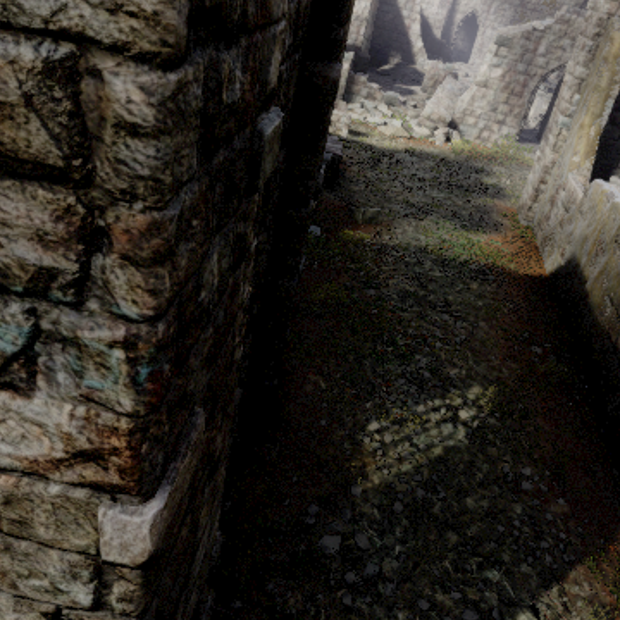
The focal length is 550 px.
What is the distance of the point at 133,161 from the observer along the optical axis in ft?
4.02

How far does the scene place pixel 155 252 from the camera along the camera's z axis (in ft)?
4.51

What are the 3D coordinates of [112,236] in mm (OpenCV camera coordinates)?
(-456, -182, 1341)

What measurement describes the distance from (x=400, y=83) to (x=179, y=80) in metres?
32.4

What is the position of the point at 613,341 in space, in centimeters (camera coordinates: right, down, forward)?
(565, 56, 981)

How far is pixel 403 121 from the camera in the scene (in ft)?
79.0

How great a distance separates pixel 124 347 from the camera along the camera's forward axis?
5.00ft

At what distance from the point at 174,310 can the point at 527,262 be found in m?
14.5

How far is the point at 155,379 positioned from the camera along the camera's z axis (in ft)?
5.31

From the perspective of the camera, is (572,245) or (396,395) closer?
(396,395)

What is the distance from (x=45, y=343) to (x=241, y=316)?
133 cm

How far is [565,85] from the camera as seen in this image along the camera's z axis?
15.2 m

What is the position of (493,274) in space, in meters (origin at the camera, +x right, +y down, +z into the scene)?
(4.72, -0.95, 13.66)

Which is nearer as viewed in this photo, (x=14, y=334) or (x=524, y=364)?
(x=14, y=334)

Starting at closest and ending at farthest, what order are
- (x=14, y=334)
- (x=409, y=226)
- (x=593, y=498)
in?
1. (x=14, y=334)
2. (x=593, y=498)
3. (x=409, y=226)

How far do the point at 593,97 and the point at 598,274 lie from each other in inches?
240

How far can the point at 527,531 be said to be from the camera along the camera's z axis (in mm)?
7569

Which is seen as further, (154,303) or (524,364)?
(524,364)

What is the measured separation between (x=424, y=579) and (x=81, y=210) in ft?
22.1

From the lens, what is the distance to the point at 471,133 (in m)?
24.6

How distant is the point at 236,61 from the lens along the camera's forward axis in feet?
5.21

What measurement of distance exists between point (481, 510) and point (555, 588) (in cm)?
122

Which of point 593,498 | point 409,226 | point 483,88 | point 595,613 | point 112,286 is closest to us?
point 112,286
